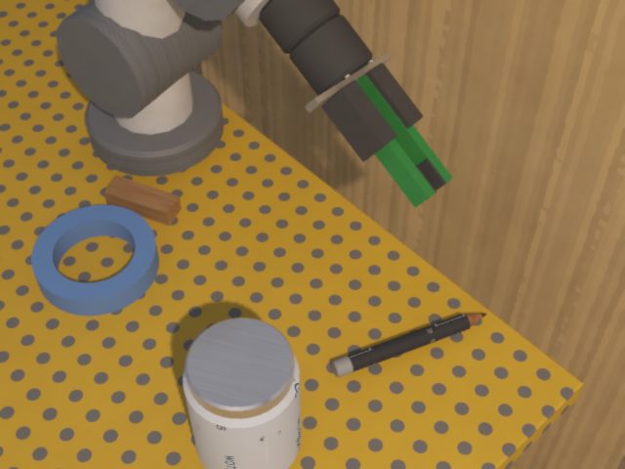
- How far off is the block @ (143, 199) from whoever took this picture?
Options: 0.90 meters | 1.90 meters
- 0.90 meters
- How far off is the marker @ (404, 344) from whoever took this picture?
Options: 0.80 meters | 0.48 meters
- 0.80 meters
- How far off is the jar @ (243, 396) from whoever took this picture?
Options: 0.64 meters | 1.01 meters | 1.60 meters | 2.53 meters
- 0.64 meters
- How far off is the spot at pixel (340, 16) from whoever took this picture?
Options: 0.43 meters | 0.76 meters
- 0.76 meters
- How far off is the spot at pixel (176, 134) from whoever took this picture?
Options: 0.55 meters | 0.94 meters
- 0.94 meters
